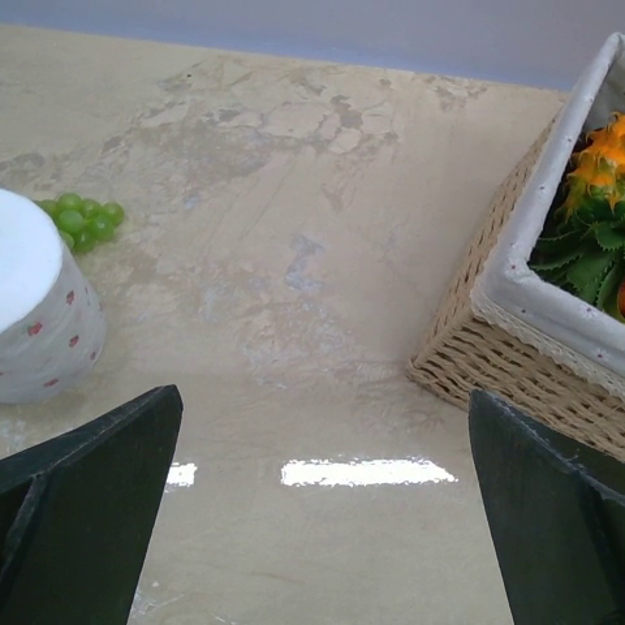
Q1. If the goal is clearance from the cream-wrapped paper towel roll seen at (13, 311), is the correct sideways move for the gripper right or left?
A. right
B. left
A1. A

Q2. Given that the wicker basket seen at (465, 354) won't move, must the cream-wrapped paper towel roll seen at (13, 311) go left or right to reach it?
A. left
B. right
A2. B

